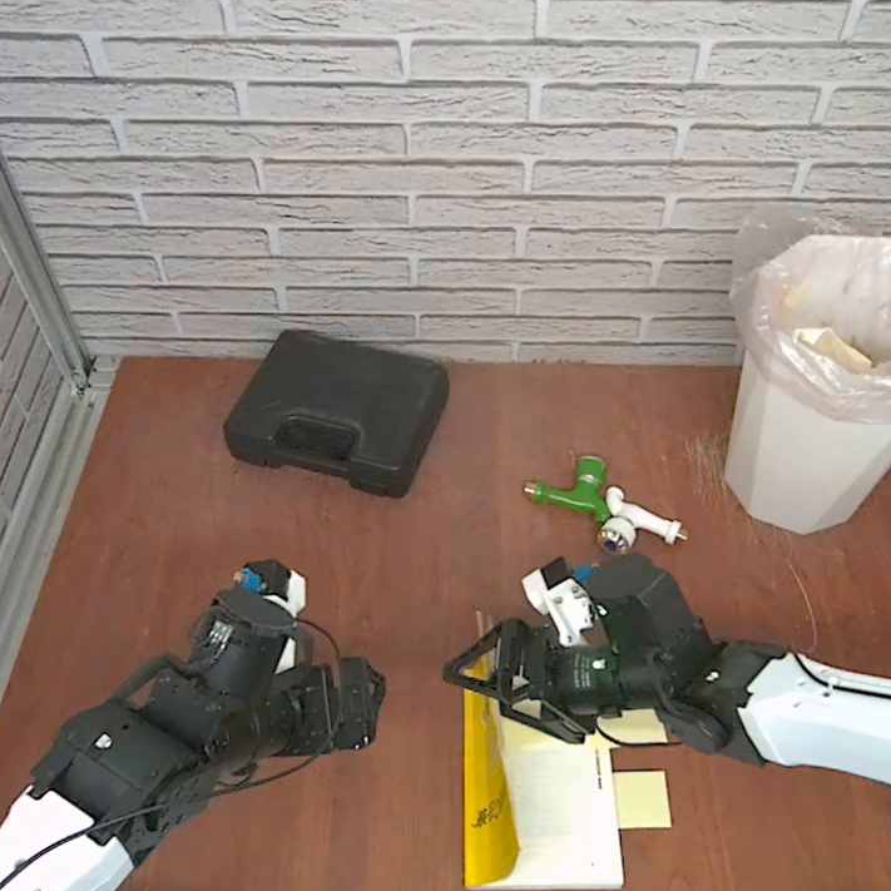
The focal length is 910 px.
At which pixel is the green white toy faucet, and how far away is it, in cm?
(620, 519), 104.2 cm
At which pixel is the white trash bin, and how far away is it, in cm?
(844, 357), 83.2 cm
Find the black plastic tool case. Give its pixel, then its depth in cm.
(350, 410), 109.5 cm
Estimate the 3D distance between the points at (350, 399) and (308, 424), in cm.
5.9
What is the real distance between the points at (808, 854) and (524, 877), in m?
0.268
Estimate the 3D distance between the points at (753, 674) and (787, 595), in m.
0.402
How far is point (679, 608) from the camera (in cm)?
68.4
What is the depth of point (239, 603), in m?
0.603
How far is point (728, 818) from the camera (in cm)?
86.3
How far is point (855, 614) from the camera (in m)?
0.997
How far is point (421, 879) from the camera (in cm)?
82.7
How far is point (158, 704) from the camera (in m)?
0.574
